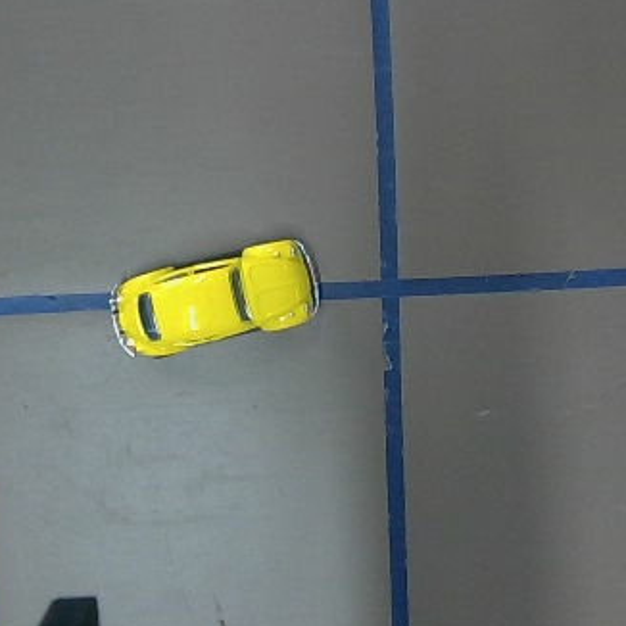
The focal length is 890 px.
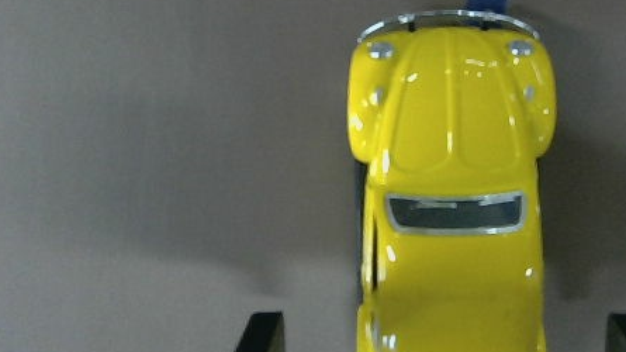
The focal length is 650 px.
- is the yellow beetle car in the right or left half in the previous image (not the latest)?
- Left.
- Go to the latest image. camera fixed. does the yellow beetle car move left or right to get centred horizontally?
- Left.
